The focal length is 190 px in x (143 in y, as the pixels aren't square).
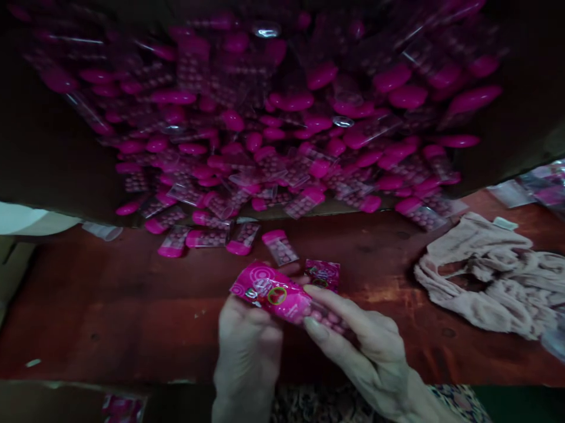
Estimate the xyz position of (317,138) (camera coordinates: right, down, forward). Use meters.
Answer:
(0.057, -0.157, 0.296)

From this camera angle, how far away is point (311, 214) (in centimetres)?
31.5

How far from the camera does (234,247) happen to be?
298mm

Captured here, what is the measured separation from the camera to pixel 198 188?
0.350 meters

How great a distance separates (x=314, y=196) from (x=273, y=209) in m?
0.077

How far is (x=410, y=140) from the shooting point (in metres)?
0.255

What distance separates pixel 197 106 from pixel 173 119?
62mm

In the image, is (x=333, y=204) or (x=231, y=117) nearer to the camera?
(x=231, y=117)

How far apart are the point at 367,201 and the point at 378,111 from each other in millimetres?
169

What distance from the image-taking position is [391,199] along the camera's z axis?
30.5 cm

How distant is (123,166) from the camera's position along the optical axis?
1.033 ft

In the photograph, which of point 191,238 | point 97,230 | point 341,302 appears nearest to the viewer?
point 341,302

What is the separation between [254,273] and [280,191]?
200 mm

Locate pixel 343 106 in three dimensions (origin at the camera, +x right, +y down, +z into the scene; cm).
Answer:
(7.5, -17.3, 22.8)

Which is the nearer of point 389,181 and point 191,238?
point 389,181

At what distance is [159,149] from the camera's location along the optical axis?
27.6 cm

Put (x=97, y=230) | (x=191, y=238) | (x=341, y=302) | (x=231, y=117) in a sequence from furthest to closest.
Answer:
(x=97, y=230) → (x=191, y=238) → (x=231, y=117) → (x=341, y=302)

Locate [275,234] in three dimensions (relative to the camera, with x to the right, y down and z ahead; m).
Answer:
(-0.012, 0.050, 0.298)

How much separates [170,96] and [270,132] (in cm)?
14.4

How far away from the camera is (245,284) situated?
0.171 metres

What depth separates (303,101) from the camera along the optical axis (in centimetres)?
25.2

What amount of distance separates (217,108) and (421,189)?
0.343 m
